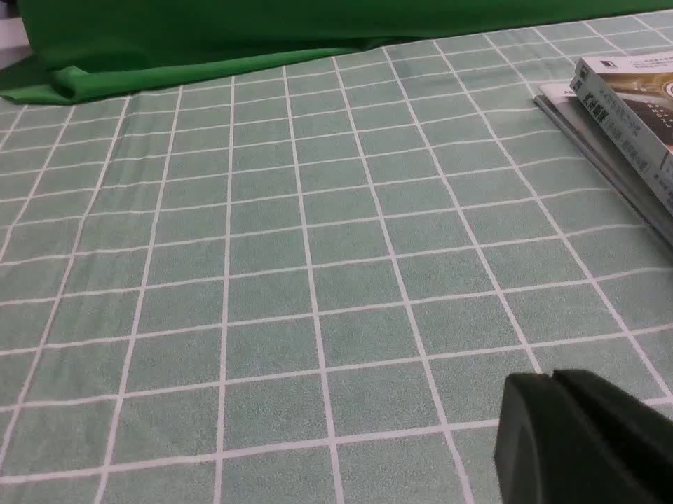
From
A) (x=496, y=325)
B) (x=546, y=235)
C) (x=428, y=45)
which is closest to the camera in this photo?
(x=496, y=325)

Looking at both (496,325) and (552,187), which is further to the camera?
(552,187)

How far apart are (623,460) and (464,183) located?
0.337 metres

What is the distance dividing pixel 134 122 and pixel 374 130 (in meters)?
0.209

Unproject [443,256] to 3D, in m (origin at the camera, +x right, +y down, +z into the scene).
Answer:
(0.059, 0.003, 0.354)

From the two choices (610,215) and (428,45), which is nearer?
(610,215)

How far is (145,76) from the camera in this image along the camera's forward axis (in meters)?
0.582

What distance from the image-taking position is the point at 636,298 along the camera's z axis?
315mm

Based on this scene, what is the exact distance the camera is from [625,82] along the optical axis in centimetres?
43.4

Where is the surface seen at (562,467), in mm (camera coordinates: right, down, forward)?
(31, 29, 87)

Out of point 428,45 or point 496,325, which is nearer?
point 496,325

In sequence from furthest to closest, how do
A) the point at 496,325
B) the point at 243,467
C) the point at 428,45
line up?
the point at 428,45, the point at 496,325, the point at 243,467

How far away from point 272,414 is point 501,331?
0.116m

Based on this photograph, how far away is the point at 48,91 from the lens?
586mm

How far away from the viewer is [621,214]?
1.208 ft

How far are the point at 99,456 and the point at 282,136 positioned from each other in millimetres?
285

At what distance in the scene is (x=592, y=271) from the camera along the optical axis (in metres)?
0.333

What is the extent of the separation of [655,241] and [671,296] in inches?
1.71

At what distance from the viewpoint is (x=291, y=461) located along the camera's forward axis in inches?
10.26

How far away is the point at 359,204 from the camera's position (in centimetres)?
40.2

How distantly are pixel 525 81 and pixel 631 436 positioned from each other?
469 mm

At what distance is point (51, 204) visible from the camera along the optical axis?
44.1 cm

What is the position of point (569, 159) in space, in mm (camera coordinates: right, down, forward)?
(150, -60, 417)
